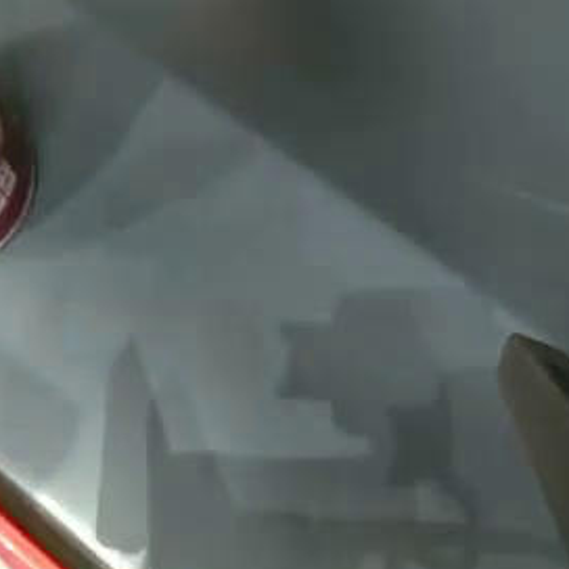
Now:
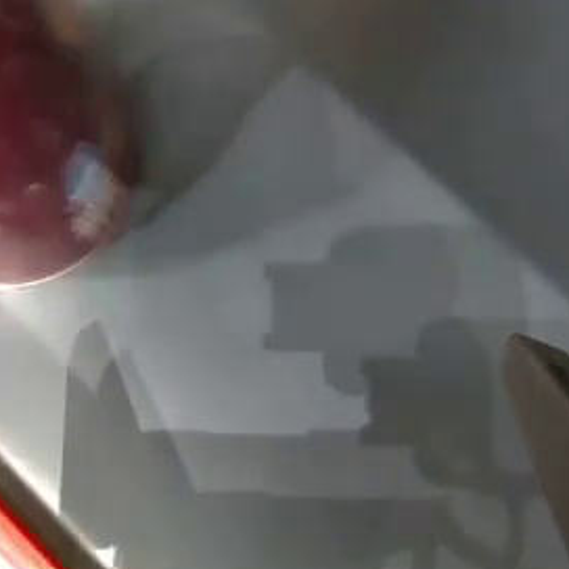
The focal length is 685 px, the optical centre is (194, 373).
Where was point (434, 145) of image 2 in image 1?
[291, 132]
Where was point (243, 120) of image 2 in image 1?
[129, 125]
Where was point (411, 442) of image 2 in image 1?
[286, 375]
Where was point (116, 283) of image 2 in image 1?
[27, 264]
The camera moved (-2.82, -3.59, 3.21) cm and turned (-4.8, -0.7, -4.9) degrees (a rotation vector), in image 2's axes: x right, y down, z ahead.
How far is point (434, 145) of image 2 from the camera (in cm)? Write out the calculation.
Match in image 1: (291, 132)
Lens distortion: small
Without the rotation = (291, 132) rotated by (4.8, 0.7, 4.9) degrees = (326, 75)
Disparity in x = 326 - 434 = -108 px
Pixels from centre = 326 - 194 = 132 px
Depth = (focal length × move right - pixels from centre × move ahead) / disparity = (685 × (-2.82) - 132 × 3.21) / (-108) = (-1931.7 - 423.72) / (-108) = -2355.42 / (-108) = 21.8 cm
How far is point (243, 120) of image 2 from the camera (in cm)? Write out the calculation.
Match in image 1: (129, 125)
Lens distortion: small
Without the rotation = (129, 125) rotated by (4.8, 0.7, 4.9) degrees = (160, 54)
Disparity in x = 160 - 243 = -83 px
Pixels from centre = 160 - 194 = -34 px
Depth = (focal length × move right - pixels from centre × move ahead) / disparity = (685 × (-2.82) - (-34) × 3.21) / (-83) = (-1931.7 - (-109.14)) / (-83) = -1822.56 / (-83) = 22.0 cm
